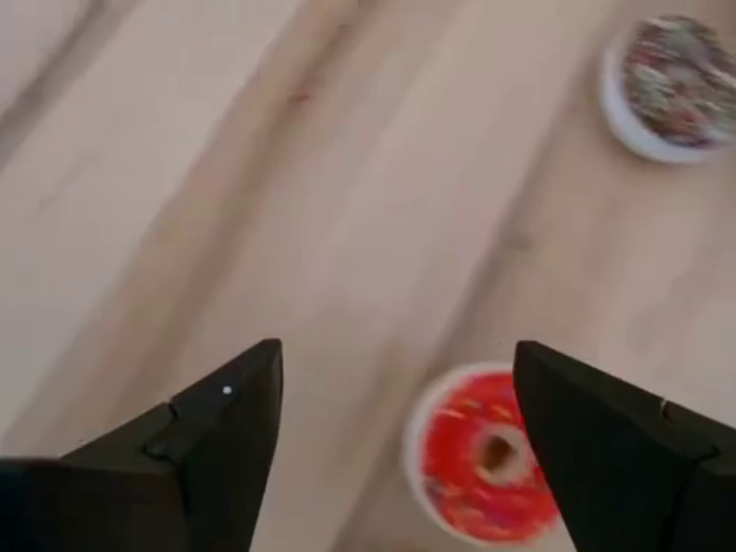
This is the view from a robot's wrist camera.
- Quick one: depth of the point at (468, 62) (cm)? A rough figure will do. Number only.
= 17
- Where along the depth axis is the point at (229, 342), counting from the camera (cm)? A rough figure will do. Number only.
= 14
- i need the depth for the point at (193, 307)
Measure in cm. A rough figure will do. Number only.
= 14
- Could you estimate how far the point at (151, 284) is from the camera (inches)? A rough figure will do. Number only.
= 6
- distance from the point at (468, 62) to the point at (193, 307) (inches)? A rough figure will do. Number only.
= 5
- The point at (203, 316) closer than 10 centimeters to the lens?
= no
